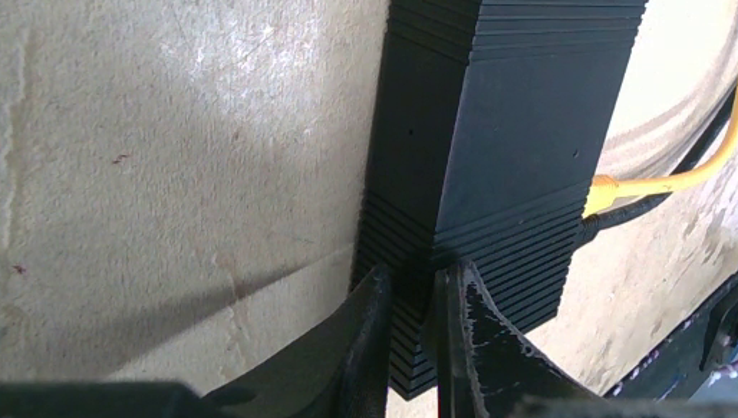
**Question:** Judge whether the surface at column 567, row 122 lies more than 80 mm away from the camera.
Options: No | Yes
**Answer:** Yes

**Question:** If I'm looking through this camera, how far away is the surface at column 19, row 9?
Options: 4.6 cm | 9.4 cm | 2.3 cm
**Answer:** 9.4 cm

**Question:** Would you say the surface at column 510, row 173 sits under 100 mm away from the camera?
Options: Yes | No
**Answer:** No

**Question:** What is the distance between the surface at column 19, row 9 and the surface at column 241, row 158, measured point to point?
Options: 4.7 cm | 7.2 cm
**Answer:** 4.7 cm

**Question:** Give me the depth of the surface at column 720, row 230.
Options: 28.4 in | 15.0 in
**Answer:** 15.0 in

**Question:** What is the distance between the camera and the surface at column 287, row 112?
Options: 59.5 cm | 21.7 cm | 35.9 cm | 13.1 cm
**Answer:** 13.1 cm

